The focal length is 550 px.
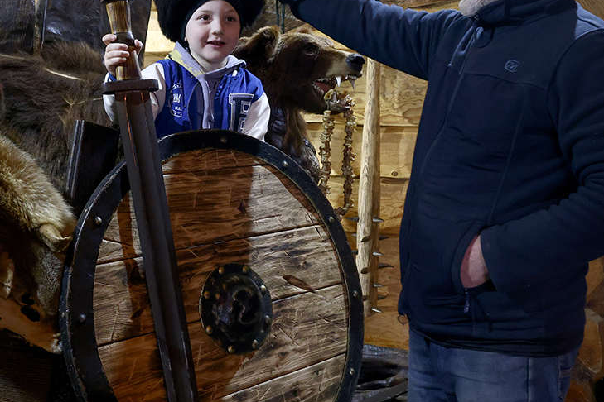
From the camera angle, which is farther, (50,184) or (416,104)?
(416,104)

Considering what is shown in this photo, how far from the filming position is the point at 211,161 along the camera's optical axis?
1291 mm

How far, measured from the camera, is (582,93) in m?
1.10

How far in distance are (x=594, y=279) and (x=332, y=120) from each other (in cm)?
160

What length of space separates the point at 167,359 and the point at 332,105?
5.05ft

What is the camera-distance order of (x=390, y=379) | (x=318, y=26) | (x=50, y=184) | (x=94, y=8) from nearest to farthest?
(x=50, y=184), (x=318, y=26), (x=94, y=8), (x=390, y=379)

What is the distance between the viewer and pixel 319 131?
11.6 ft

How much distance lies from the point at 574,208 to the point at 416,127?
244 centimetres

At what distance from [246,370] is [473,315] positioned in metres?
0.52

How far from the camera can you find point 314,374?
1430 millimetres

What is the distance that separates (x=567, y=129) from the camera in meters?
1.12

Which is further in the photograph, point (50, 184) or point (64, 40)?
point (64, 40)

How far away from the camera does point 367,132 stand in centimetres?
320

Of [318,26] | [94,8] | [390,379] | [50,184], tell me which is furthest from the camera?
[390,379]

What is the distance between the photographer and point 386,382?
232cm

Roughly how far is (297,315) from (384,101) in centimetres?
233

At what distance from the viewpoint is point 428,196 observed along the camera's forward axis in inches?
50.4

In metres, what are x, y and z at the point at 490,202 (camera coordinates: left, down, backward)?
(-0.40, 0.00, -1.21)

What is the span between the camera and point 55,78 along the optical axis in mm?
1590

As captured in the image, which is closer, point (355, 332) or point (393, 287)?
point (355, 332)

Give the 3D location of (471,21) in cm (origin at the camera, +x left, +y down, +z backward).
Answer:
(-41, -45, -135)

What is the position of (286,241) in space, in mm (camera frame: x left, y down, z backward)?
(44, 104, -1424)

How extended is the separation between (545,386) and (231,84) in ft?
3.58
